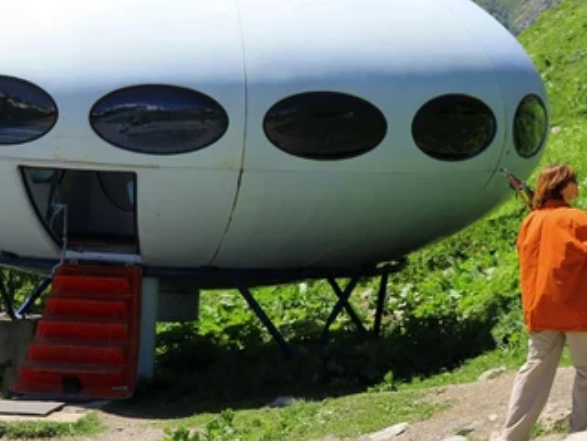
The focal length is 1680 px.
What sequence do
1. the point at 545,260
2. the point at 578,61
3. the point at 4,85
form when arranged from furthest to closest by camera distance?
the point at 578,61, the point at 4,85, the point at 545,260

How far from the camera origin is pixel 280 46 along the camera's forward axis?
674 inches

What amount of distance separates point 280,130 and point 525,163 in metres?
3.66

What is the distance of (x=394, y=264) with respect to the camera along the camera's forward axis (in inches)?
783

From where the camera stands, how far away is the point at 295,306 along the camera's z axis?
22.0 metres

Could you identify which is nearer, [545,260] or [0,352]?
[545,260]

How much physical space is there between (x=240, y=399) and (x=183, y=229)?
1.90m

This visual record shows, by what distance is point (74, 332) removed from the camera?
1830 cm

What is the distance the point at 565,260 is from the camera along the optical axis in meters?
10.6

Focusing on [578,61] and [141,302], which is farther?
[578,61]

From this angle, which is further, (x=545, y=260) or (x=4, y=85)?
(x=4, y=85)

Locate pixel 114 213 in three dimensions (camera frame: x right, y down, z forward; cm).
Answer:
(-217, -9, 2031)

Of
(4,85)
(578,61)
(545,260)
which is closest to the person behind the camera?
(545,260)

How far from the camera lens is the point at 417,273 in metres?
22.4

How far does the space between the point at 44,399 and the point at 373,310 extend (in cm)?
525

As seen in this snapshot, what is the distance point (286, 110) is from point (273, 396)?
3059 mm

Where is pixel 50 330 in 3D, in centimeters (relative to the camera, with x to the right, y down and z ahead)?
(-264, 119, 1823)

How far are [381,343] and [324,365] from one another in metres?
0.78

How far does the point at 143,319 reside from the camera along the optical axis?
18524mm

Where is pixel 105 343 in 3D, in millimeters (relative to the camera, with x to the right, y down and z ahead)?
(-2052, 1335, 18347)

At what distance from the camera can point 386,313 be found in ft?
69.1

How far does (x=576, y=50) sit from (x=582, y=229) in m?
32.6

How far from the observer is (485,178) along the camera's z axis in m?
18.8
